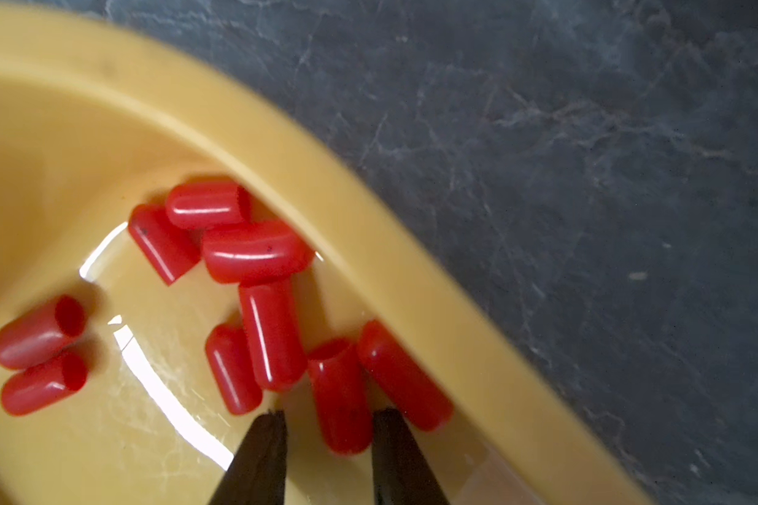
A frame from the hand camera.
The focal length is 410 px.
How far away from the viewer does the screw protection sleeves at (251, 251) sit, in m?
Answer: 0.086 meters
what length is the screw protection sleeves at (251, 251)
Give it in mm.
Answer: 22 millimeters
